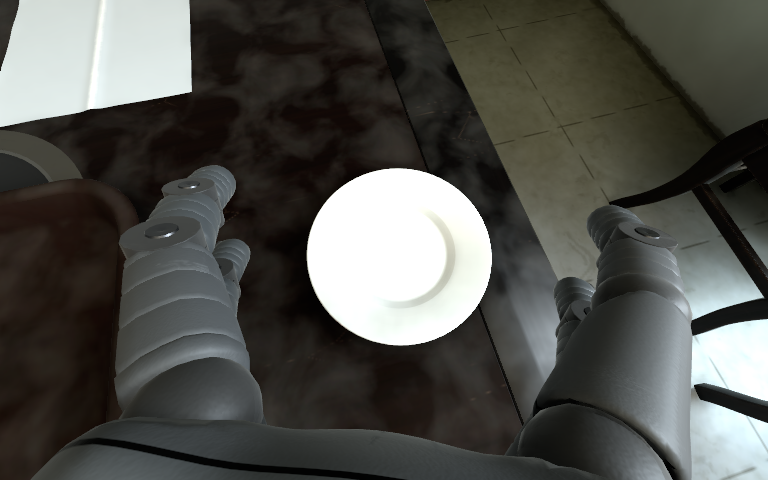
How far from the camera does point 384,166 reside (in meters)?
0.24

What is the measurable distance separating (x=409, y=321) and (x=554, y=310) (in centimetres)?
10.7

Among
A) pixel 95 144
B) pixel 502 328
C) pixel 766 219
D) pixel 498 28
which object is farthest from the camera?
pixel 498 28

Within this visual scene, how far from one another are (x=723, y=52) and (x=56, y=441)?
1921 millimetres

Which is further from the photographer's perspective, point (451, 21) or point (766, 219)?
point (451, 21)

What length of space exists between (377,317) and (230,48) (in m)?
0.30

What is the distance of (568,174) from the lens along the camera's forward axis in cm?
111.0

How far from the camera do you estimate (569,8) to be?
1427 mm

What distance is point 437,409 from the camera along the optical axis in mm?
179

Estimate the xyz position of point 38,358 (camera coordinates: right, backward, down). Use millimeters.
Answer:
(-226, -187, 77)

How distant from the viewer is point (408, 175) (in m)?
0.22

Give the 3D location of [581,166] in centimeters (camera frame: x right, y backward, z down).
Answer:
(77.3, -112.2, -28.8)

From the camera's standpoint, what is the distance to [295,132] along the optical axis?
0.821 feet

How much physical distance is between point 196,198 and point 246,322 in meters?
0.13

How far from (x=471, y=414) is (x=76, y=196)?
314 mm

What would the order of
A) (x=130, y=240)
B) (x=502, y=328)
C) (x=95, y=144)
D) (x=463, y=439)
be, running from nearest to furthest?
1. (x=130, y=240)
2. (x=463, y=439)
3. (x=502, y=328)
4. (x=95, y=144)

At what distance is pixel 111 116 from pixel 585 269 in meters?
1.21

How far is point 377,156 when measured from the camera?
242mm

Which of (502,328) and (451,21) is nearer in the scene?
(502,328)

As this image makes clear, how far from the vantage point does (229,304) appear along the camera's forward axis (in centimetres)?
6.2

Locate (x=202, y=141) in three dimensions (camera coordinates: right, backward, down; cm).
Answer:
(-15.7, -24.8, -8.5)

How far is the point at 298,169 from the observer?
9.36 inches
